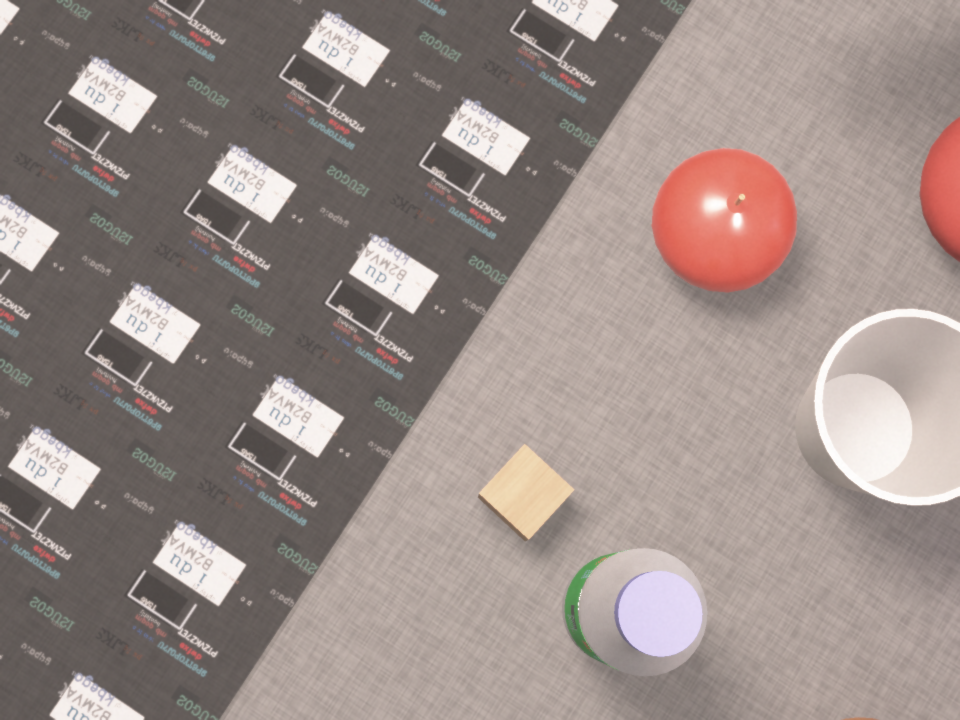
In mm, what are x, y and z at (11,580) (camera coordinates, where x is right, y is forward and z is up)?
(-440, 1355, -207)

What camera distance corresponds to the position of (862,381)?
662 mm

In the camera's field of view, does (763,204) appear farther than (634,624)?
Yes

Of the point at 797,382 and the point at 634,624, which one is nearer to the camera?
the point at 634,624

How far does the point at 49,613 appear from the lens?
1.351 metres

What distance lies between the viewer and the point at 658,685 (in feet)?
2.105

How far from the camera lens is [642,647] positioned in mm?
511

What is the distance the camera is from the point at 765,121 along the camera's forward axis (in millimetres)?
684

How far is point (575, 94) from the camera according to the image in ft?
4.735

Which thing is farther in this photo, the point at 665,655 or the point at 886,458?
the point at 886,458

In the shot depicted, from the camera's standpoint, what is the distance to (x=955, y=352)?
601mm

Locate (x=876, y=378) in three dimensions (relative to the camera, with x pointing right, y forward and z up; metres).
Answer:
(0.182, 0.662, -0.009)

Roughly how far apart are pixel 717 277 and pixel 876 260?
0.312 ft

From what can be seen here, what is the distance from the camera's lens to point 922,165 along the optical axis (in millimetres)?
683

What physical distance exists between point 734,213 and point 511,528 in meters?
0.171

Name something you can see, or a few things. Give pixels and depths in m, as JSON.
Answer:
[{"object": "cube", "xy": [525, 493], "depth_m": 0.624}]

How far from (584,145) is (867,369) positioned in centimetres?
81.3

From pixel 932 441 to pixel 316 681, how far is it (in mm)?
292
